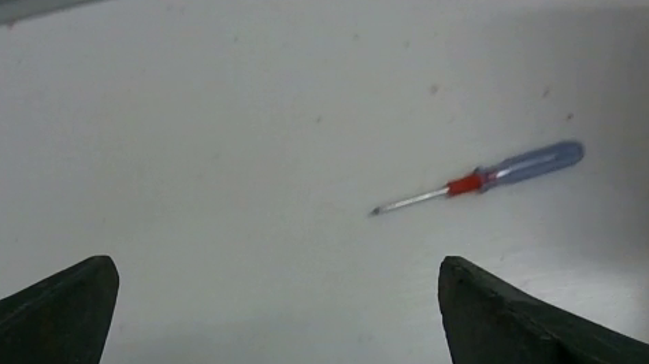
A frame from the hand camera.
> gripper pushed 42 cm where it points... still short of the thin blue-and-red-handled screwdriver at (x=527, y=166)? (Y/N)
N
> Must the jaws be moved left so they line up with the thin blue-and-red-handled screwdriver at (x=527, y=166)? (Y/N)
N
